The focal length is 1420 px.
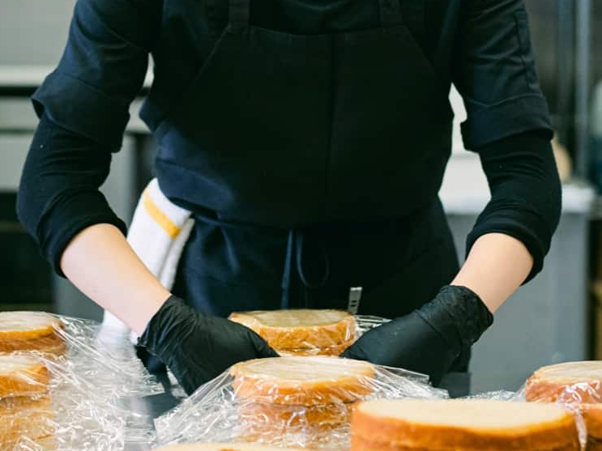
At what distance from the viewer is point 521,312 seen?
2.93 m

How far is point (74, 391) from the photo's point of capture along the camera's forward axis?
1.31m

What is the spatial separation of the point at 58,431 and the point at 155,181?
0.73m

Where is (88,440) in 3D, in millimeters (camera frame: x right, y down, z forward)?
(-187, 190, 1248)

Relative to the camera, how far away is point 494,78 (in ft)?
5.64

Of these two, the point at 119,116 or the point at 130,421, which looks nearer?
the point at 130,421

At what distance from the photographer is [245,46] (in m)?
1.73

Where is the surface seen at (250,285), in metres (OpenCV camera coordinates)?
(-0.07, 0.08, 1.86)

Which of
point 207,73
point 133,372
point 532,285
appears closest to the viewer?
point 133,372

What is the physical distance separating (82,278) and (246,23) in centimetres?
38

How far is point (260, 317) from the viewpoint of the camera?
149cm

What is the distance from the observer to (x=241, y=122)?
5.80 feet

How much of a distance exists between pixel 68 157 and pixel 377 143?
1.32ft

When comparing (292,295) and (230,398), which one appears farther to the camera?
(292,295)

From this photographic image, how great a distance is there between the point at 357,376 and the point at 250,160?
0.62 meters

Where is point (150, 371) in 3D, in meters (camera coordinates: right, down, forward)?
(-0.17, 0.17, 1.64)

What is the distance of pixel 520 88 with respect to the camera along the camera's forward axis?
1.71 m

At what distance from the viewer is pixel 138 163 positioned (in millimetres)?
2918

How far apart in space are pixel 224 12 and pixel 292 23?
89 millimetres

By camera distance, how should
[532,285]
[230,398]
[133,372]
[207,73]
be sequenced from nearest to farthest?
[230,398] → [133,372] → [207,73] → [532,285]

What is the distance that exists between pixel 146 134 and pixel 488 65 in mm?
1290

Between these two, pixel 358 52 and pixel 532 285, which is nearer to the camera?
pixel 358 52

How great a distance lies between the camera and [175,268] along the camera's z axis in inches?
75.6
